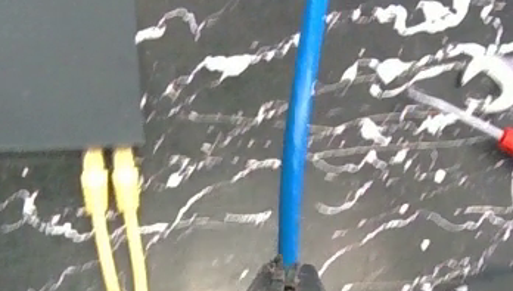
Prompt: Judge whether the surface at (x=476, y=105) lies more than 30 centimetres away from the camera.
Response: yes

Prompt: Judge whether the surface at (x=115, y=246) lies more than 80 centimetres away from the camera.
Response: no

Prompt: Judge whether the surface at (x=167, y=111) lies more than 90 centimetres away from the camera.
Response: no

Prompt: Judge whether the surface at (x=52, y=55) lies more than 55 centimetres away from the camera.
Response: no

Prompt: Judge whether the surface at (x=186, y=9) lies more than 31 centimetres away from the camera.
Response: yes

Prompt: Judge whether the surface at (x=350, y=90) lies more than 97 centimetres away from the camera.
Response: no

